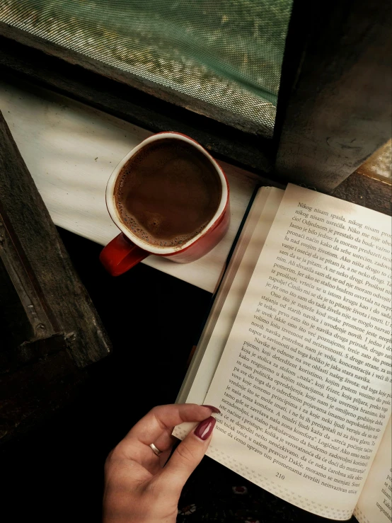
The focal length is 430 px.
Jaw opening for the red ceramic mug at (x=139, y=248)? 3.4 inches
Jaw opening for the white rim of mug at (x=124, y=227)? 3.2 inches
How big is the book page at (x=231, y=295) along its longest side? 8.3 inches
